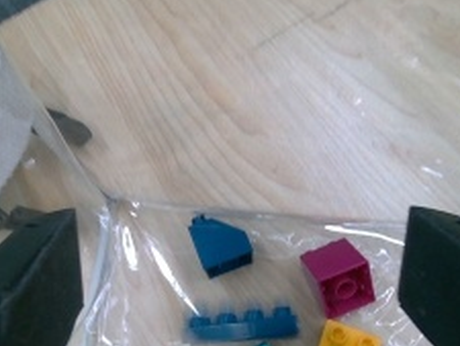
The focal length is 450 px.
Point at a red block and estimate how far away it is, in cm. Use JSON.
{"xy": [336, 267], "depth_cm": 25.7}
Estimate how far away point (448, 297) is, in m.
0.08
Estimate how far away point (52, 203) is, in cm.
32.2
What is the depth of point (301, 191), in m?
0.30
